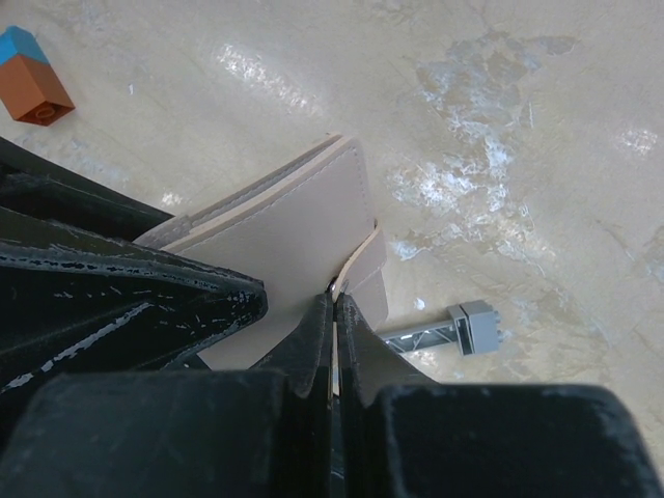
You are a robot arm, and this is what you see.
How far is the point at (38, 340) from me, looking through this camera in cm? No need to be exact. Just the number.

9

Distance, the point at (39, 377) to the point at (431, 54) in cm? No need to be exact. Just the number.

31

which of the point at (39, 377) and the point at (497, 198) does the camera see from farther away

point at (497, 198)

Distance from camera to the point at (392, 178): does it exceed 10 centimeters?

yes

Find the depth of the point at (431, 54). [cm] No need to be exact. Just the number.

31

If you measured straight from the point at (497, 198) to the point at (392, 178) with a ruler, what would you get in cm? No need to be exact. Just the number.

8

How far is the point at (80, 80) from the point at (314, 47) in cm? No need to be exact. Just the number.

20

